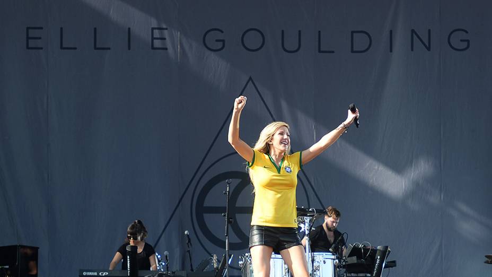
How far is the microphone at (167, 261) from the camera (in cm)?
1406.2
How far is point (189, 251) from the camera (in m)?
15.95
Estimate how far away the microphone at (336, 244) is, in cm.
1546.9
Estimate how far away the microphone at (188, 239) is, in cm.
1575.8
